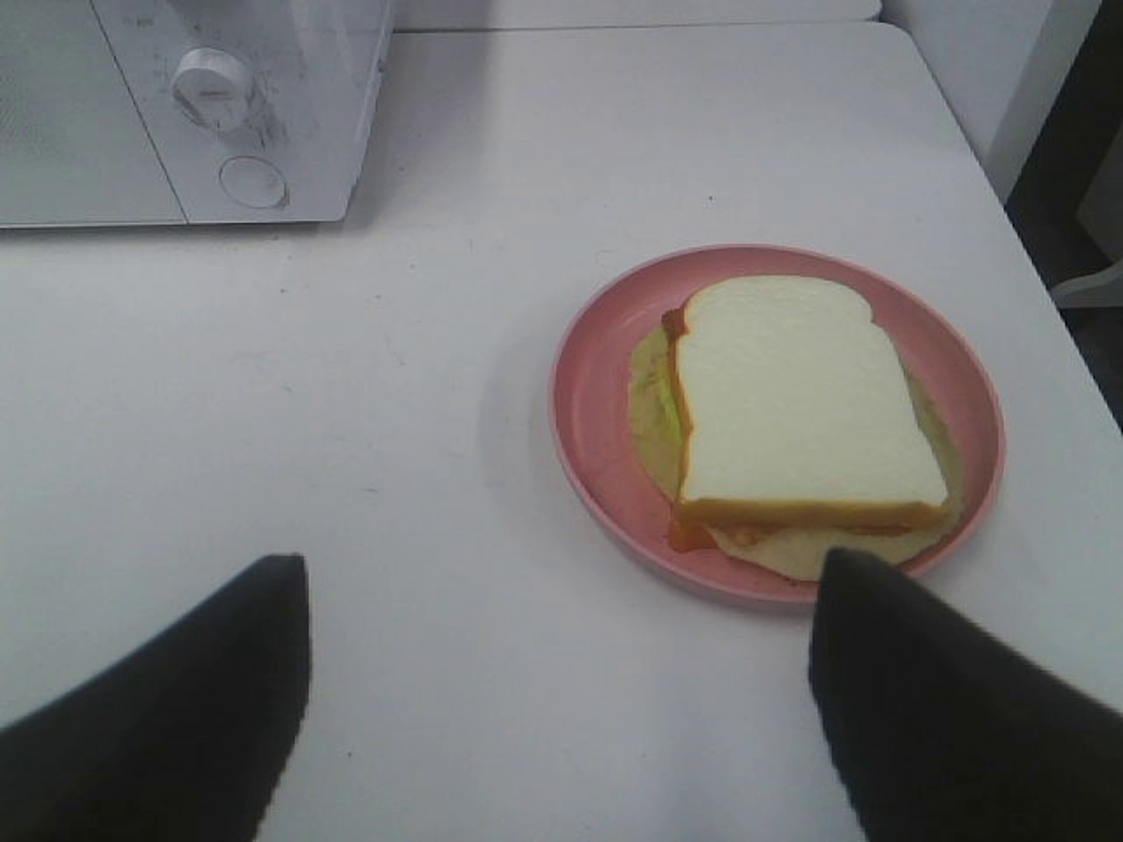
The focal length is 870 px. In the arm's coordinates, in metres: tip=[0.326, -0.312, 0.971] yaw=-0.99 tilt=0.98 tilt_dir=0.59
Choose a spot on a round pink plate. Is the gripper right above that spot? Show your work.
Round pink plate: pixel (597, 376)
Going straight down, the gripper lands: below the image
Error right in the image ≈ 0.021 m
Error up in the image ≈ 0.210 m
Image right, in the arm's axes = (cos(yaw), sin(yaw)) = (cos(-0.99), sin(-0.99)) = (0.549, -0.836)
Image up, in the arm's axes = (-sin(yaw), cos(yaw)) = (0.836, 0.549)
Move = error right × image right + error up × image up = 0.021 × (0.549, -0.836) + 0.210 × (0.836, 0.549) = (0.187, 0.098) m
Goal = tip + move = (0.326, -0.312) + (0.187, 0.098) = (0.513, -0.214) m
Length of the move = √(0.187² + 0.098²) = 0.211 m
Lined up (within 0.02 m)? 0.211 ≥ 0.02, so no
